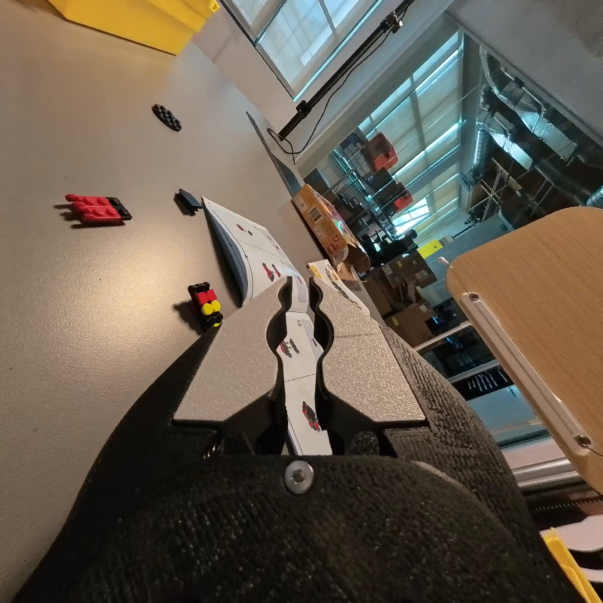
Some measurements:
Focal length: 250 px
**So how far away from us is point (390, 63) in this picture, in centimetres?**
Point (390, 63) sits about 269.5 cm away.

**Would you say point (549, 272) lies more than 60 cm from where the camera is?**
No

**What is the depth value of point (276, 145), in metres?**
It's 0.712 m away.

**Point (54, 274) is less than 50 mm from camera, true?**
No

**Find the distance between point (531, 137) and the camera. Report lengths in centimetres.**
Approximately 327.0 cm.

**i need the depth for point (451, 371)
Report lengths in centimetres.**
486.9 cm or so.

